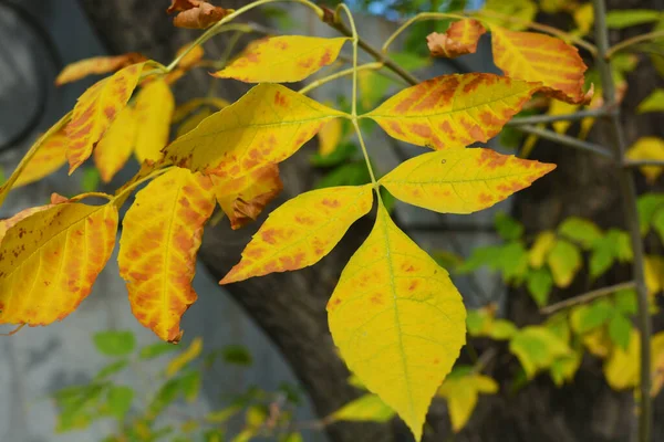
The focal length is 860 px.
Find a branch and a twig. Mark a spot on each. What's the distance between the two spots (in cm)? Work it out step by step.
Branch: pixel (587, 297), depth ≈ 55.9 cm
Twig: pixel (564, 140), depth ≈ 49.4 cm
Difference across the image ≈ 10.1 cm
Depth difference = 55.9 − 49.4 = 6.5 cm
Total distance = √(difference across the image² + depth difference²) = √(10.1² + 6.5²) = 12.0 cm
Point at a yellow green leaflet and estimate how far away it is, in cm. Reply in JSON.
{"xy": [250, 133], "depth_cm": 33.6}
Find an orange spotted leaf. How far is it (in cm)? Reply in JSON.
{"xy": [396, 321], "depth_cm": 31.3}
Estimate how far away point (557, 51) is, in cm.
40.5
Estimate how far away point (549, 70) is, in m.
0.40
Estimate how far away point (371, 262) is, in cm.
32.2
